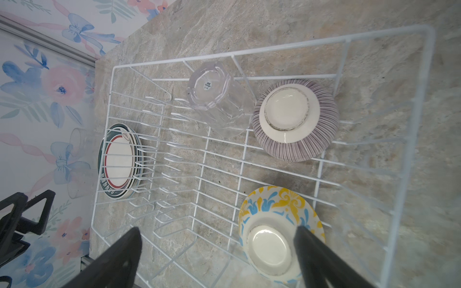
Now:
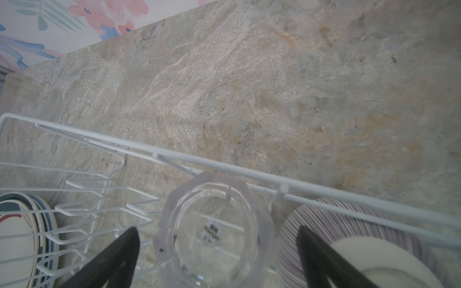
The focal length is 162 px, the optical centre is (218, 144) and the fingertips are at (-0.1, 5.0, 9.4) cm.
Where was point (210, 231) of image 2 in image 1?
[207, 85]
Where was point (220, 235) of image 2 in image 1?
[211, 85]
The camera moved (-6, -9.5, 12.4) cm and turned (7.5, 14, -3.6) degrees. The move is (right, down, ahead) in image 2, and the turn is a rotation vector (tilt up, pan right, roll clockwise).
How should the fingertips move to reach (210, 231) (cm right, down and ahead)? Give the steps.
In image 1: (207, 85)
Lens distortion: small, but non-square pixels can throw off triangulation
Depth by eye ≈ 9.2 cm
Right of the camera ≈ -0.4 cm
Down from the camera ≈ 4.7 cm
From the fingertips = (right, down, depth) - fingertips = (-0.4, 4.7, 9.2) - (-0.1, 5.0, 9.4) = (-0.3, -0.3, -0.2) cm
Between the fingers? yes
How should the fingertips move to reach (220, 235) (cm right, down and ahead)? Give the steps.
In image 1: (211, 85)
Lens distortion: small, but non-square pixels can throw off triangulation
Depth by eye ≈ 9.0 cm
Right of the camera ≈ 0.1 cm
Down from the camera ≈ 4.8 cm
From the fingertips = (right, down, depth) - fingertips = (0.1, 4.8, 9.0) - (-0.1, 5.0, 9.4) = (0.2, -0.2, -0.4) cm
Between the fingers? yes
